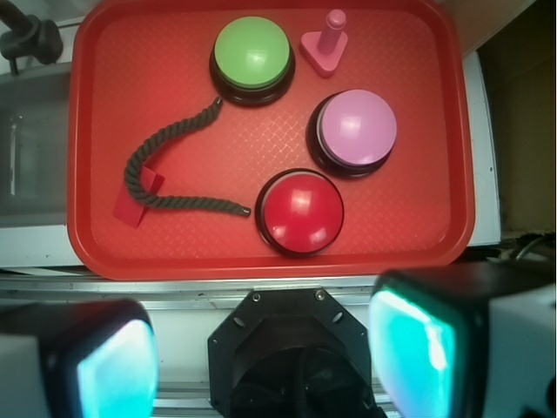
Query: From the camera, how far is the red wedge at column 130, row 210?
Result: about 281mm
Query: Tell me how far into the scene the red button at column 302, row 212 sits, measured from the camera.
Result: about 259mm
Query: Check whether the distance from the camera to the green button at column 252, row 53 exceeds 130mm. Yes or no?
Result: yes
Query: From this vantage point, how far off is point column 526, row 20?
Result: about 244mm
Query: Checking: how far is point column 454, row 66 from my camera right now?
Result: about 280mm
